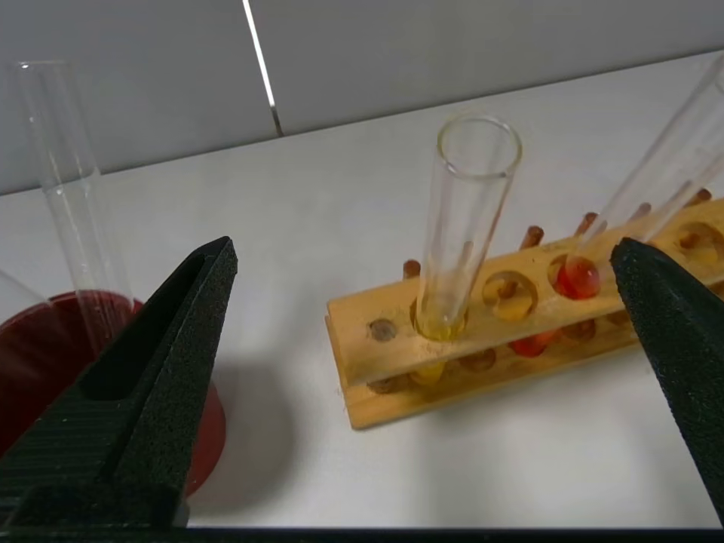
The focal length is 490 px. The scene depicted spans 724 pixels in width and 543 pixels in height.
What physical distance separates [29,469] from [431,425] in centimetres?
21.6

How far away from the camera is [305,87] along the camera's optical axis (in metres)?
0.344

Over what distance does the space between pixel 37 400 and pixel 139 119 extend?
0.201 m

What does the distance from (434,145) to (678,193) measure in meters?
0.240

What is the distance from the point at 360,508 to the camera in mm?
241

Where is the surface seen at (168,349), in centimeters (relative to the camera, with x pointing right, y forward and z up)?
(-3.4, 8.7, -1.4)

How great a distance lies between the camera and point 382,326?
195mm

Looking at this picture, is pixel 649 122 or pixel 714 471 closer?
pixel 714 471

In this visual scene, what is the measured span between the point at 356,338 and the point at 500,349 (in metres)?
0.109

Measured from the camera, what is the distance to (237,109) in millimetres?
347

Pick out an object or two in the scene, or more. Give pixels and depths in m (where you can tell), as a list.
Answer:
- yellow tube (464, 218)
- colourless tube (69, 189): 0.357 m
- dark red cup (19, 378): 0.203 m
- red tube (684, 151): 0.126 m

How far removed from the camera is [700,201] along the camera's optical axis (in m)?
0.232

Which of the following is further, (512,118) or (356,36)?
(512,118)

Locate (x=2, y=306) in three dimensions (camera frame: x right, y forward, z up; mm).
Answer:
(-223, 311, -22)

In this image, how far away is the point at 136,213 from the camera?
1.126ft

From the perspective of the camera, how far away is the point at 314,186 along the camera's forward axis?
349mm

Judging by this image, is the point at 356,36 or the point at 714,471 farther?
the point at 356,36

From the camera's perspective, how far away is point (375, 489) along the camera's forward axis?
245 millimetres
